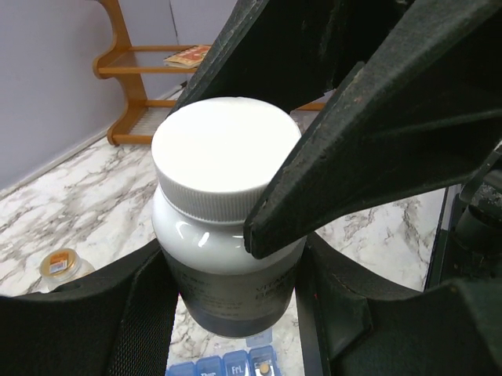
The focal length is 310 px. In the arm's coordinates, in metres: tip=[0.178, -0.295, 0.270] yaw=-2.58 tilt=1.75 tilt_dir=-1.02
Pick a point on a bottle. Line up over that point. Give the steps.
Bottle: at (218, 150)
Spot straight below the gripper: (239, 230)
Gap right in the picture: about 0.002 m
Gap up in the picture: about -0.040 m (measured in the arm's xy plane; from this camera angle, the point appears above the landing spot)
Picture right, in the arm's axes = (cos(yaw), sin(yaw)) = (cos(-2.58), sin(-2.58)) = (-0.846, -0.533)
Picture up, in the arm's axes = (-sin(yaw), cos(yaw)) = (0.533, -0.846)
Move = gap right * picture right + gap up * picture up = 0.002 * (-0.846, -0.533) + (-0.040) * (0.533, -0.846) = (-0.023, 0.033) m
New position = tip + move = (0.178, -0.295) + (-0.023, 0.033) = (0.155, -0.262) m
Distance to move = sqrt((-0.023)^2 + 0.033^2) = 0.040 m
Lined up before moving (within 0.02 m)? 0.040 >= 0.02, so no
